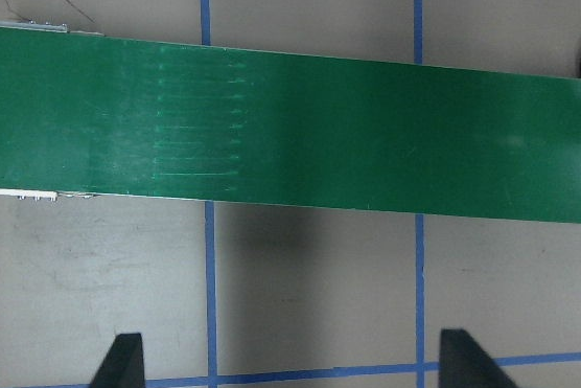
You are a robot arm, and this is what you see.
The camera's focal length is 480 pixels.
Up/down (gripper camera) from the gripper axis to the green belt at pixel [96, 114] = Up.
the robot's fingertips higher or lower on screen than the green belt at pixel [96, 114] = Lower.
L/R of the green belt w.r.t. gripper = Left.
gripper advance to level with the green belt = 30.8 centimeters.
